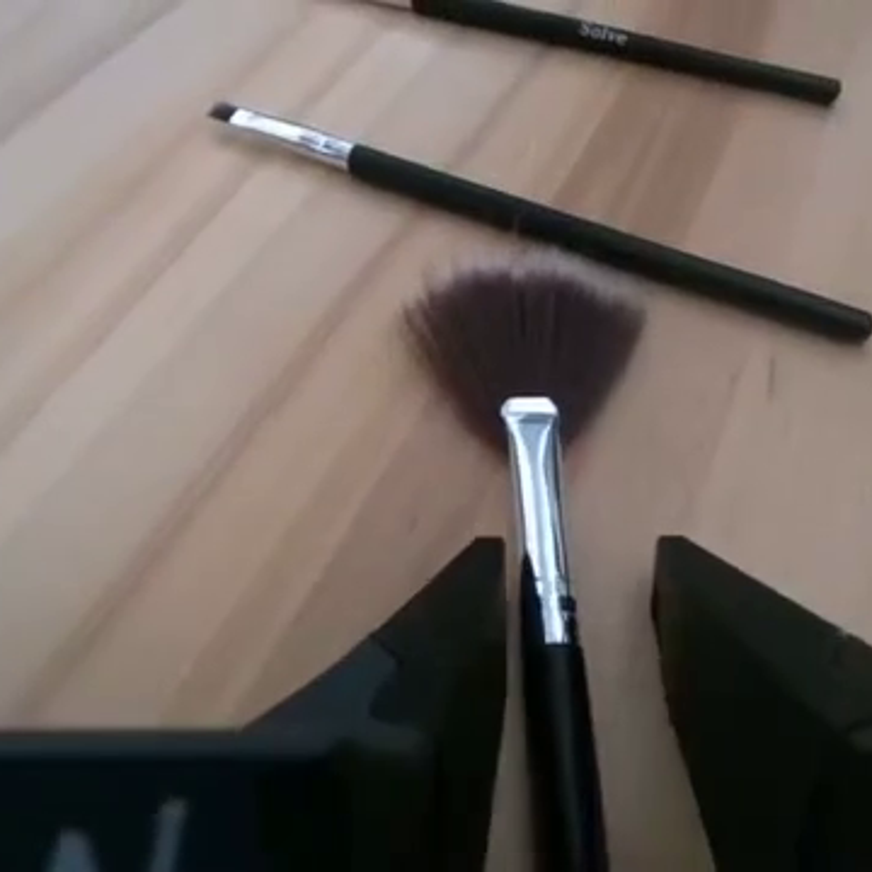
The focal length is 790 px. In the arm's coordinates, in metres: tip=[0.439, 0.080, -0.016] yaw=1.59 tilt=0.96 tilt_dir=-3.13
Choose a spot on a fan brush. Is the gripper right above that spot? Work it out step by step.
Fan brush: pixel (531, 422)
Going straight down, the gripper lands at: (585, 579)
Offset right in the picture ≈ -0.008 m
Offset up in the picture ≈ 0.015 m
Picture right, in the arm's axes = (cos(yaw), sin(yaw)) = (cos(1.59), sin(1.59)) = (-0.019, 1.000)
Picture up, in the arm's axes = (-sin(yaw), cos(yaw)) = (-1.000, -0.019)
Move = offset right * picture right + offset up * picture up = -0.008 * (-0.019, 1.000) + 0.015 * (-1.000, -0.019) = (-0.015, -0.008) m
New position = tip + move = (0.439, 0.080) + (-0.015, -0.008) = (0.424, 0.072) m
Length of the move = sqrt((-0.015)^2 + (-0.008)^2) = 0.017 m
Lined up (within 0.02 m)? 0.017 < 0.02, so yes
